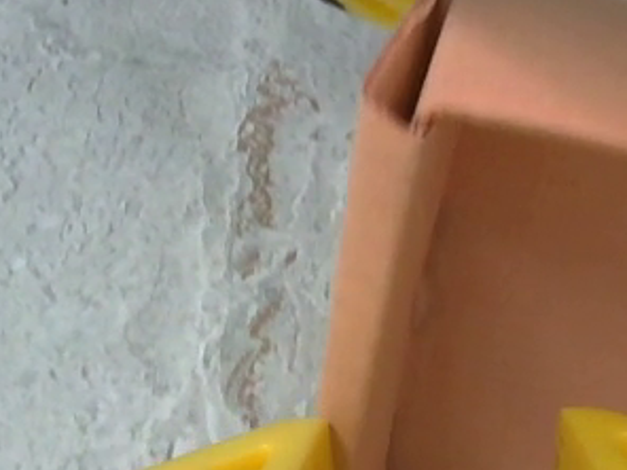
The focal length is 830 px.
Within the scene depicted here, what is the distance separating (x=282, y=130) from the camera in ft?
0.766

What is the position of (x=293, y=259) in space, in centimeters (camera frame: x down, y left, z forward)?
(0.5, 0.4, 20.0)

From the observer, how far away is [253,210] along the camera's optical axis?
8.29 inches

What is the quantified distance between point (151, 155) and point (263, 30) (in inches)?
2.71

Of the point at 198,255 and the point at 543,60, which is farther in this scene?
the point at 198,255

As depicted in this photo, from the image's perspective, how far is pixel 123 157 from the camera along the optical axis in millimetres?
223

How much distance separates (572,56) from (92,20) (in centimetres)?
22.0

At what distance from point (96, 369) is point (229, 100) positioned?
9.4cm

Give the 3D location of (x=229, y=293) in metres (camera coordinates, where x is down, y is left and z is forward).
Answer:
(0.013, 0.018, 0.192)

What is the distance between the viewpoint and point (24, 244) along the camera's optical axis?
0.200m

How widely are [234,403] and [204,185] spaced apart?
6.5cm

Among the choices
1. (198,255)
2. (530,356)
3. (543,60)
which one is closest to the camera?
(543,60)

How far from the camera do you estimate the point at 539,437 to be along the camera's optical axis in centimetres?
13.8

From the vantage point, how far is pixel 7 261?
197 mm

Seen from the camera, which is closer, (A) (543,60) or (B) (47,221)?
(A) (543,60)

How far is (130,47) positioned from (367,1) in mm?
139

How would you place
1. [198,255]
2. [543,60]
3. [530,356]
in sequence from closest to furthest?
[543,60] → [530,356] → [198,255]

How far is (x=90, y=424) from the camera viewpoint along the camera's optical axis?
169 mm

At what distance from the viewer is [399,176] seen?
0.075 meters

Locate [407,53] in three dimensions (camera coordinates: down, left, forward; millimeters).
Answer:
(-17, -9, 78)

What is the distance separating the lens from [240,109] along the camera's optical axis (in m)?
0.239

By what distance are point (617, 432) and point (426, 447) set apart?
0.062 meters
